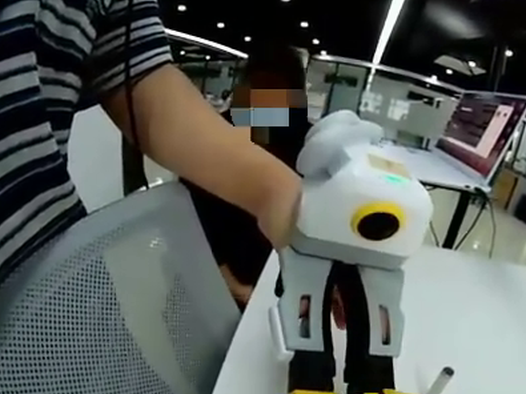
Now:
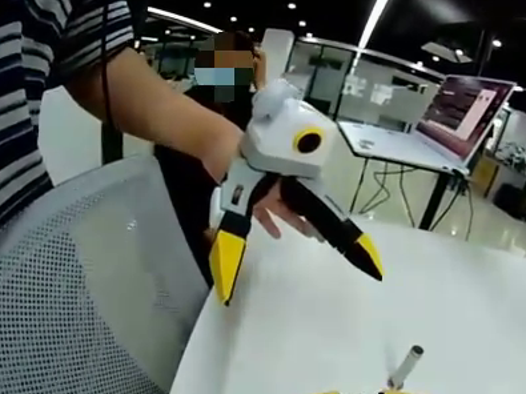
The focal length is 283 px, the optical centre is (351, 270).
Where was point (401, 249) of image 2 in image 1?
[427, 270]
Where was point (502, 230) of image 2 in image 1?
[524, 243]
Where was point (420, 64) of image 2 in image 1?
[434, 78]
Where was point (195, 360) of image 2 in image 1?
[229, 383]
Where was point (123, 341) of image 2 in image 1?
[157, 365]
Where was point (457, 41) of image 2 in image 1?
[470, 54]
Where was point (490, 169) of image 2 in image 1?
[509, 181]
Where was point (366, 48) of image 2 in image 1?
[380, 64]
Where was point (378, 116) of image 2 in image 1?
[396, 131]
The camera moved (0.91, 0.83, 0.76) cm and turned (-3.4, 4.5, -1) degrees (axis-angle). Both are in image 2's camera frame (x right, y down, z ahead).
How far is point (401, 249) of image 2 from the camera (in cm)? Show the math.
Same point in image 1: (427, 270)
Lens distortion: small
With the camera's turn undone = (427, 270) rotated by (3.4, -4.5, 1) degrees = (404, 254)
Parallax in y = 254 - 249 = 5 px, too small to triangulate
Estimated depth ≈ 50.8 cm
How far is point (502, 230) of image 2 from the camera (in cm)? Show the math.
Same point in image 1: (524, 243)
Lens distortion: too large to triangulate
Estimated depth ≈ 361.9 cm
